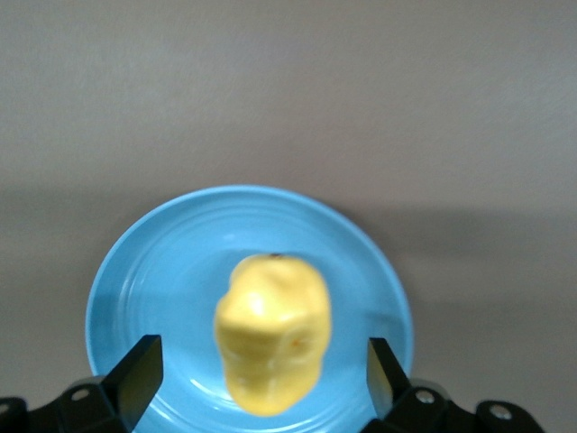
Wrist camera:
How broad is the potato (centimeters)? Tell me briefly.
I'd estimate 6.2cm.

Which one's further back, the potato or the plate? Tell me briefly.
The plate sits farther back.

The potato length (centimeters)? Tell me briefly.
Around 8.8cm, longest side.

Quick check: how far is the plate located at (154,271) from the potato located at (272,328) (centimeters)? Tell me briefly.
Around 9.2cm.

